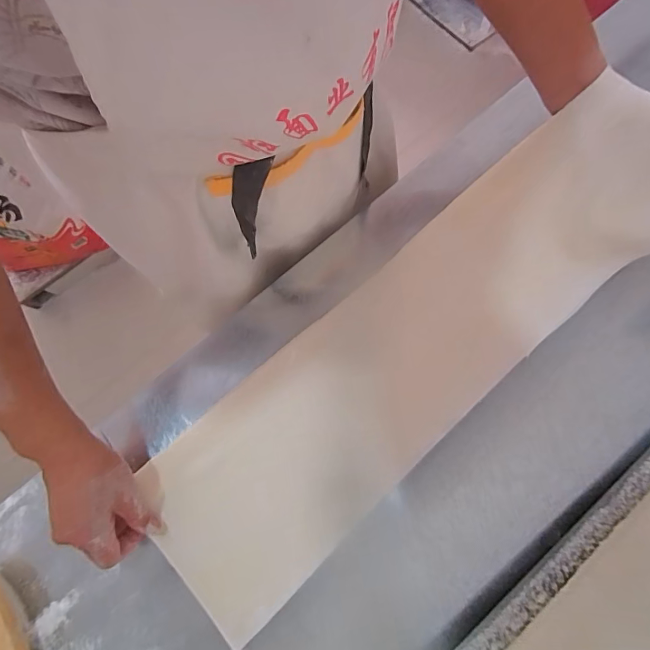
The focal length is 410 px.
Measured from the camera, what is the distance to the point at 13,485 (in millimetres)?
1714

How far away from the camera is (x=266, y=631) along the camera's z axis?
0.48m

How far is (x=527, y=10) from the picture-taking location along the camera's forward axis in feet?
1.18

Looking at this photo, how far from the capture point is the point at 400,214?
0.57 metres

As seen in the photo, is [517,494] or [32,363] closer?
[32,363]

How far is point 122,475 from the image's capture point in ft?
1.47

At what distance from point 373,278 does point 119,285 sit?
1.29 meters

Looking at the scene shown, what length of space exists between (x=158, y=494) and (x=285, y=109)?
1.462 feet

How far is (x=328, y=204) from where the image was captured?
53.4 cm

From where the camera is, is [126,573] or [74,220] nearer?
[126,573]

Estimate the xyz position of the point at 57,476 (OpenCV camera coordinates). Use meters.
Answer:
(-0.248, 0.139, 0.414)

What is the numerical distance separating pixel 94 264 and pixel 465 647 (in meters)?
1.57

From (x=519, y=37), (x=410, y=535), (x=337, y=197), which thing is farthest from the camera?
(x=337, y=197)

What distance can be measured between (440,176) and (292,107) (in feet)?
1.21

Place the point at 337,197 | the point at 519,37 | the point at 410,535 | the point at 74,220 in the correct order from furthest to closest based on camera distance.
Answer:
the point at 74,220, the point at 337,197, the point at 410,535, the point at 519,37

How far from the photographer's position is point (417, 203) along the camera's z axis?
571 mm

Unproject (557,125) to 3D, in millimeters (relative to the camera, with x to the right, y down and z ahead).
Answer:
(281, -241, 457)

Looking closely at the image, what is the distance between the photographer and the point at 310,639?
1.552 feet

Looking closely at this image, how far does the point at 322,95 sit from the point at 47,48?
15.0 cm

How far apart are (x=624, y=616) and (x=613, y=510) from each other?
10.3 cm

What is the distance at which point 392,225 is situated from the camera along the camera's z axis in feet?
1.88

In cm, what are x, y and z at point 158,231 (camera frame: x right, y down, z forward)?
(-17.9, -10.5, 45.5)
